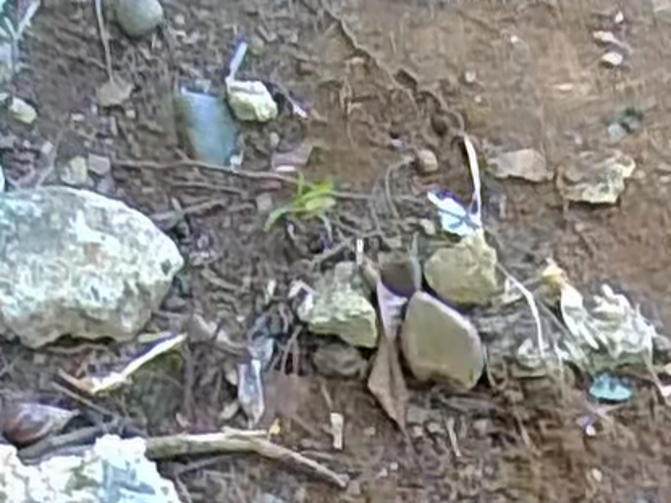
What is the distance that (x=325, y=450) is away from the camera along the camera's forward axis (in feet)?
1.880

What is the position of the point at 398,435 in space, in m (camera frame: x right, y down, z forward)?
(0.035, 0.101, 0.581)

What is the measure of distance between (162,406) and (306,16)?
33.8cm

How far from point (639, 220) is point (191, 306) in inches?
11.13

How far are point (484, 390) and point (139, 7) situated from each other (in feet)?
1.303

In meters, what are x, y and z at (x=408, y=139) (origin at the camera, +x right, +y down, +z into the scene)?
(0.048, -0.075, 0.714)

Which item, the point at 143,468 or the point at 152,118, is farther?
the point at 152,118

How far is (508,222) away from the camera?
0.674m

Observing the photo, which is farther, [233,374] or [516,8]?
[516,8]

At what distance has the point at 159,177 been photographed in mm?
693

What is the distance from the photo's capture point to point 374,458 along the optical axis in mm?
570

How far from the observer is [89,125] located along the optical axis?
2.383 ft

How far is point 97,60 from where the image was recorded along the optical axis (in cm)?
75.9

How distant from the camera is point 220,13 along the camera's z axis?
79.9 cm

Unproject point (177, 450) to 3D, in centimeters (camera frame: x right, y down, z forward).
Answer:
(-8.4, 10.6, 55.3)

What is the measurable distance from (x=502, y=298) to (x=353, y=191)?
124 millimetres

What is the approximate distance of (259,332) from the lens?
617 mm

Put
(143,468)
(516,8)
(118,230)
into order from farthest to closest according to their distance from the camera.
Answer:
(516,8)
(118,230)
(143,468)

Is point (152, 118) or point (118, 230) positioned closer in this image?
point (118, 230)

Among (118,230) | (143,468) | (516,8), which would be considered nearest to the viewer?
(143,468)

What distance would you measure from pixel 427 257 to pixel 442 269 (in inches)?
0.91

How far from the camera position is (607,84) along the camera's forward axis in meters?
0.751

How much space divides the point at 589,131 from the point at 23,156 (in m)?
0.376
